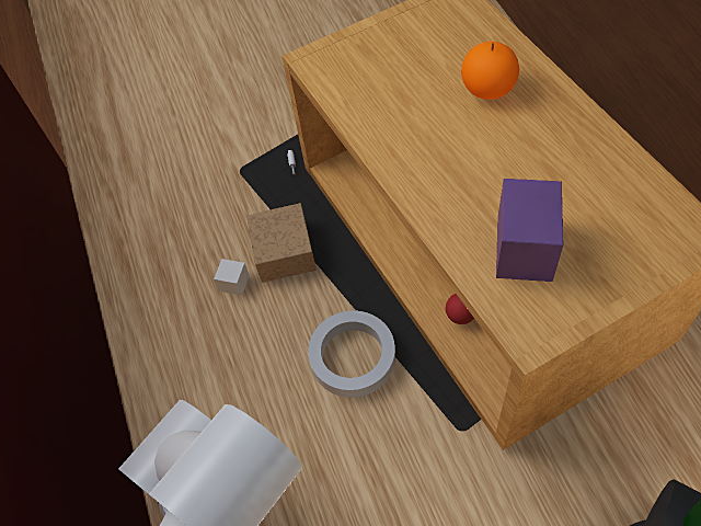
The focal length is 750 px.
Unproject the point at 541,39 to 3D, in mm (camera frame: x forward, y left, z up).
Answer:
(2249, -580, 676)

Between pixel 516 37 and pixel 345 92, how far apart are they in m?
0.222

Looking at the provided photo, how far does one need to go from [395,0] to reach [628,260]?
0.744 m

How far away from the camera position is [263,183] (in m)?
1.095

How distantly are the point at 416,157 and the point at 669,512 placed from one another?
42.8 cm

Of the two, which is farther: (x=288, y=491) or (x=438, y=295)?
(x=438, y=295)

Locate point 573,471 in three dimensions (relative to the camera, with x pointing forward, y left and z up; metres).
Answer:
(0.842, -0.253, -0.237)

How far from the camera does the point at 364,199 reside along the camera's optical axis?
1.044 meters

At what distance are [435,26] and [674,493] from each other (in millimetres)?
597

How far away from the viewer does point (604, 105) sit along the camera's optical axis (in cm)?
209.2

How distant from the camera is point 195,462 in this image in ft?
1.840

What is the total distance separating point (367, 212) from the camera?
3.388ft

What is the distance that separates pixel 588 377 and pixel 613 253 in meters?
0.154

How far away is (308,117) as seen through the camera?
100.0 cm

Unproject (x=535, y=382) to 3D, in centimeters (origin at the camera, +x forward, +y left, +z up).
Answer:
(71.2, -17.7, -11.5)

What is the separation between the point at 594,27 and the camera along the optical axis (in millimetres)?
2258

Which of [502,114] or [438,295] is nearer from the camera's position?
[502,114]

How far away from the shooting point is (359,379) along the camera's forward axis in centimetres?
89.4

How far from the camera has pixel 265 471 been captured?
22.13 inches

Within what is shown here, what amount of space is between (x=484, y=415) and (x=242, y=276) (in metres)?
0.361
